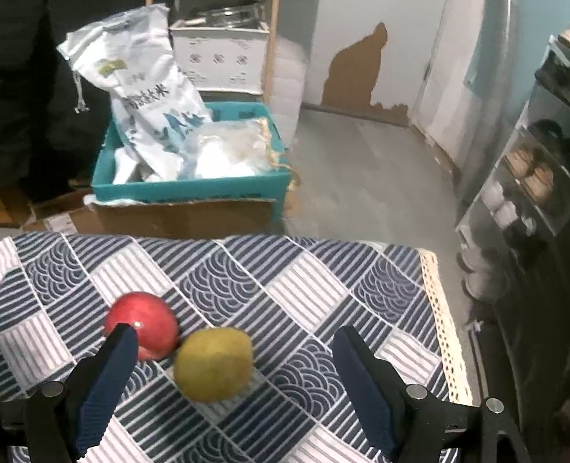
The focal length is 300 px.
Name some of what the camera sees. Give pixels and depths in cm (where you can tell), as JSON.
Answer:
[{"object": "yellow-green pear", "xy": [213, 364], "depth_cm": 22.8}, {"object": "red apple", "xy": [143, 324], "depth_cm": 23.3}, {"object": "shoe rack", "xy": [566, 140]}, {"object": "patterned tablecloth", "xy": [273, 424], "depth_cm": 25.0}]

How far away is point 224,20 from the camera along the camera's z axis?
2.053 ft

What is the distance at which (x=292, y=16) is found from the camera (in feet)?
2.648

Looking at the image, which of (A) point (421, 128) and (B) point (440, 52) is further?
(A) point (421, 128)

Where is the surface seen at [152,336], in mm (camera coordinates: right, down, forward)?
(-114, 93, 236)

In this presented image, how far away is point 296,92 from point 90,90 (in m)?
0.742

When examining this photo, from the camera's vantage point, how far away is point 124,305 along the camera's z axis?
0.235 metres

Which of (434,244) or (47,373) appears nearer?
(47,373)

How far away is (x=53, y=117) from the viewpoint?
1.564ft

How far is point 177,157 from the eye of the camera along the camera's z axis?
522mm

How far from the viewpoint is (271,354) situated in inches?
11.85

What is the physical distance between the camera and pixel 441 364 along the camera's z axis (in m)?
0.295

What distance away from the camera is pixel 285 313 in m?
0.331

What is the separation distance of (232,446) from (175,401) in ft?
0.238

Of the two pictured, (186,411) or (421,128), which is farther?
(421,128)

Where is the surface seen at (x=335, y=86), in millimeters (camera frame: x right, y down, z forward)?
(295, -777, 1490)

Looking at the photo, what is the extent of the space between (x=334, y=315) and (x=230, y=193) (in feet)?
0.913

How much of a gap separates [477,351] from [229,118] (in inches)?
37.23
